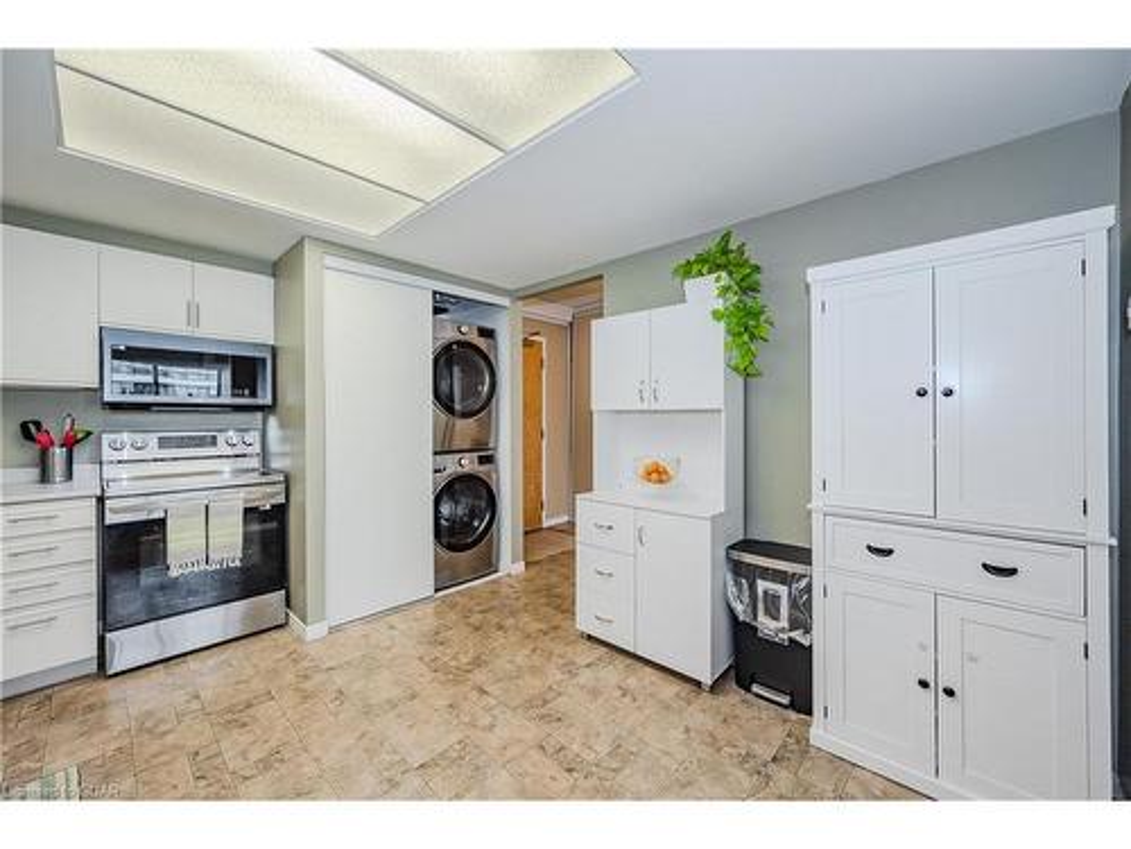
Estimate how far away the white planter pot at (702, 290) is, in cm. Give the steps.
Endpoints: (683, 290), (718, 290)
True size: about 18.4 cm
Size in the image = 718 - 683 = 35 px
Focal length: about 450 px
Distance from the camera = focal length * true size / size in the image = 450 * 18.4 / 35 = 236.6 cm
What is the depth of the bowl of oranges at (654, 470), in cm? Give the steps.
Endpoints: (636, 472), (677, 472)
True size: about 24.7 cm
Size in the image = 677 - 636 = 41 px
Distance from the camera = focal length * true size / size in the image = 450 * 24.7 / 41 = 271.1 cm
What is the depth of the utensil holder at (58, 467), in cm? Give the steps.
Endpoints: (56, 446), (56, 484)
True size: about 20.3 cm
Size in the image = 484 - 446 = 38 px
Distance from the camera = focal length * true size / size in the image = 450 * 20.3 / 38 = 240.4 cm
